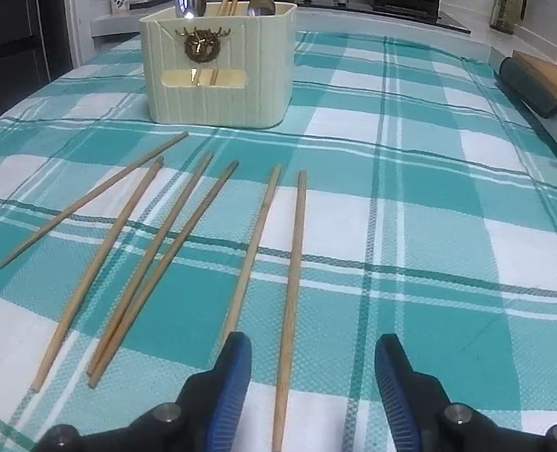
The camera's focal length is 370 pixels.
### Tell me if the spot at pixel (122, 113) is farther away than the spot at pixel (190, 269).
yes

### distance from camera to the spot at pixel (358, 249)? No need to be exact. Don't use digits.
twenty-six centimetres

### please estimate depth for the spot at pixel (362, 237)
No need to be exact. Don't use digits.
twenty-seven centimetres

